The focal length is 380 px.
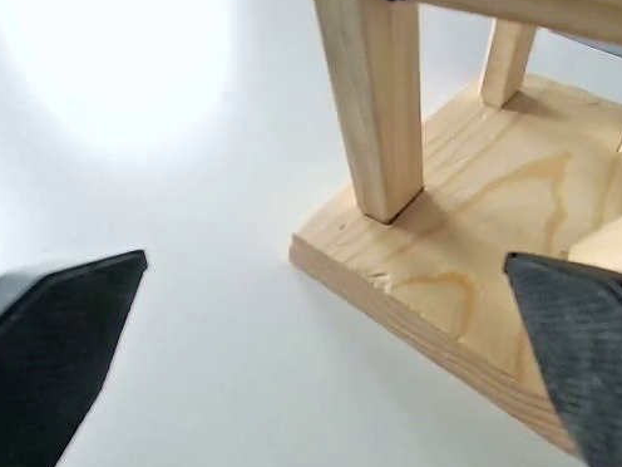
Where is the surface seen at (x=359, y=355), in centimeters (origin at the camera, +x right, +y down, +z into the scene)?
(2.0, 5.1, 15.7)

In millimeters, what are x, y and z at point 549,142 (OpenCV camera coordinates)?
(141, -53, 226)

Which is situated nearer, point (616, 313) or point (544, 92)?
point (616, 313)

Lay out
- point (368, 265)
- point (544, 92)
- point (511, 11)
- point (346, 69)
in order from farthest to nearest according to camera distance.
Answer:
point (544, 92) > point (368, 265) > point (346, 69) > point (511, 11)

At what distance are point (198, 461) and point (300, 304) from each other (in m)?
0.072

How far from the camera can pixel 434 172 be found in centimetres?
20.4

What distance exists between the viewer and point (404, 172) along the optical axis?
16.9 centimetres

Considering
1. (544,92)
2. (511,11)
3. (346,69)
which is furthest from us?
(544,92)

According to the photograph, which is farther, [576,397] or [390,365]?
[390,365]

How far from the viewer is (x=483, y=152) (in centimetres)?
21.7

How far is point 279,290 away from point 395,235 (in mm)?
60

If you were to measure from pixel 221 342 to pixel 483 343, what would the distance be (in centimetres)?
10.4

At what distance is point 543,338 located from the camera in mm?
81

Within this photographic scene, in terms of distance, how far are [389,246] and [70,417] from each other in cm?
13.0

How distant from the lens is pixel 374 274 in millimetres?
158

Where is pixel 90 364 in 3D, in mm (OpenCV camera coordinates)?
(-44, 26, 76)

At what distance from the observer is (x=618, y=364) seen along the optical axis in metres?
0.060

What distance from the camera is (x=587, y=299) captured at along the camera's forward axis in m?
0.067

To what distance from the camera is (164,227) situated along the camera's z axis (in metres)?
0.202

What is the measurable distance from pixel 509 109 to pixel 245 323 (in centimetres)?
21.4

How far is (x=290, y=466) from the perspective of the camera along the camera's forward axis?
0.130 m

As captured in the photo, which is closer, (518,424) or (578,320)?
(578,320)

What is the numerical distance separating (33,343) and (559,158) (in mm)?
249
